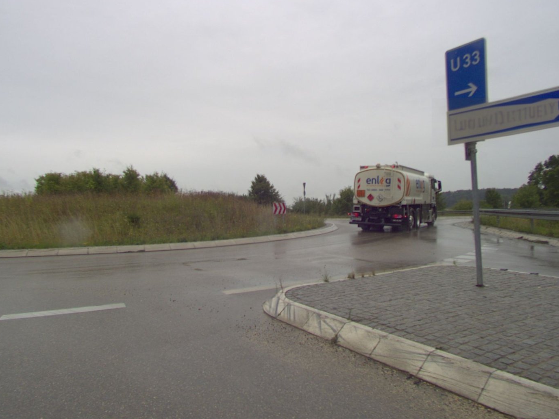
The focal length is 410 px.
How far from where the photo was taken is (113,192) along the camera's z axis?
2105cm

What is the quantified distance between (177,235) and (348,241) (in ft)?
26.8

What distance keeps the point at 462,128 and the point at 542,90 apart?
108 centimetres

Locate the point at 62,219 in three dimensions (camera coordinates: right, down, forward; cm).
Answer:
(-821, 37, 1501)

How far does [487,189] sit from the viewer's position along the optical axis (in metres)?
66.3

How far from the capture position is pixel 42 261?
410 inches

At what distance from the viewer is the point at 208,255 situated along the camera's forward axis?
36.6 feet

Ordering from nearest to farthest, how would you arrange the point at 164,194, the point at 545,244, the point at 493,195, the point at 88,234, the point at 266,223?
the point at 545,244
the point at 88,234
the point at 266,223
the point at 164,194
the point at 493,195

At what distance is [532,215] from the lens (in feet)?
51.0

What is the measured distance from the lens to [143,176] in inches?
1012

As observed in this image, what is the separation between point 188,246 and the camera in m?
12.7

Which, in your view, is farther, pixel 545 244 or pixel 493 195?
pixel 493 195

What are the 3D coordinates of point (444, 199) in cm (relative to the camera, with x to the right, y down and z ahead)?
(245, -15, 614)

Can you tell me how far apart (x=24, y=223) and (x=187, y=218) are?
617 cm

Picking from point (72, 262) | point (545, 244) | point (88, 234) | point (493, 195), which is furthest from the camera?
point (493, 195)

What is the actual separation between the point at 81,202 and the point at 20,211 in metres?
2.31

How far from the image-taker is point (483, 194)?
6667cm

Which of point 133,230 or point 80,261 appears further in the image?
point 133,230

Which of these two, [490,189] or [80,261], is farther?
[490,189]

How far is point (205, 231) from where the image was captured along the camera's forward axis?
1568 centimetres

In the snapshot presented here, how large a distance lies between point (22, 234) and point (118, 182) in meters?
7.80

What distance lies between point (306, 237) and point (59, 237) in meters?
9.01

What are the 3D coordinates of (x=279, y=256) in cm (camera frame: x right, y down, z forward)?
(0, 121, 1090)
